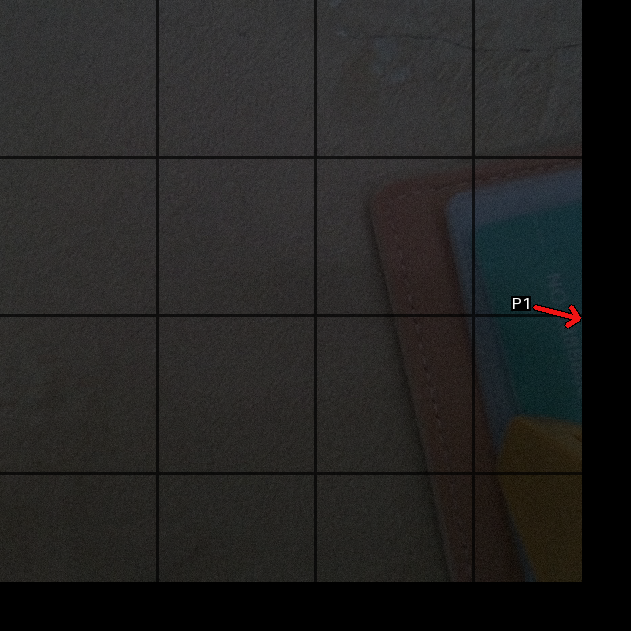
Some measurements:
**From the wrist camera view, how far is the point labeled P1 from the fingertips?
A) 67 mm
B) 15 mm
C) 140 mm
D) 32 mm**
A

